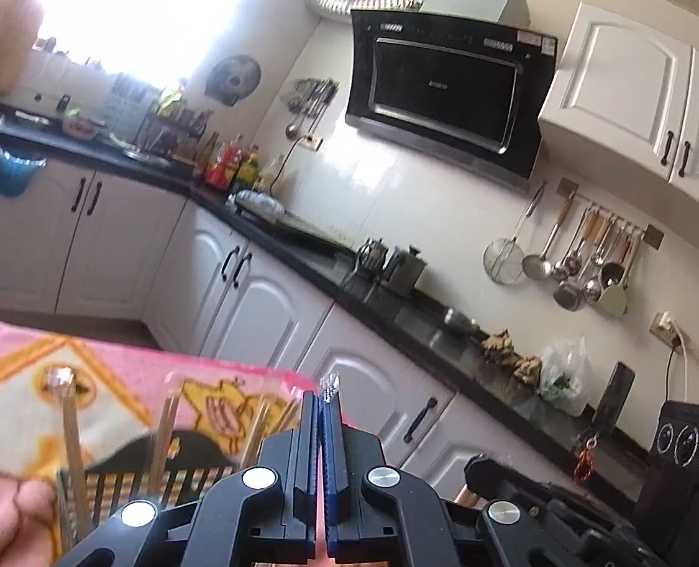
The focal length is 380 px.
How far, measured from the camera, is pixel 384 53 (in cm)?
140.7

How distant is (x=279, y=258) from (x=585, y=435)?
37.18 inches

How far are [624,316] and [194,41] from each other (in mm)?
2280

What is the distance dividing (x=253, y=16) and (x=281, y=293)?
166.1cm

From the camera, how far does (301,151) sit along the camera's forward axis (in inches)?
74.99

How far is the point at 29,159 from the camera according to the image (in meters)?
0.85

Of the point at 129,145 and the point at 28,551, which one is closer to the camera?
the point at 28,551

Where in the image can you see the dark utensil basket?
(164, 480)

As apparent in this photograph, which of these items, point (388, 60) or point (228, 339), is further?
point (388, 60)

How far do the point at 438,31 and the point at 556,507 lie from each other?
1498 millimetres

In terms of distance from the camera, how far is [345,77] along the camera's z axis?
183.7 centimetres

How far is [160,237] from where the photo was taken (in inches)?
55.26

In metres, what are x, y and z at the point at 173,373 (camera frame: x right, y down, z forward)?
(-0.279, 0.142, 0.553)

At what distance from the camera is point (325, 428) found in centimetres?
9.5

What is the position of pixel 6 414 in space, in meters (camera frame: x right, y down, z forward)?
(-0.377, 0.139, 0.277)

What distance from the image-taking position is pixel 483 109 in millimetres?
1237

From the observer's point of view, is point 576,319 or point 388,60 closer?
point 576,319

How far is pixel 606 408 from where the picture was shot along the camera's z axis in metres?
0.67
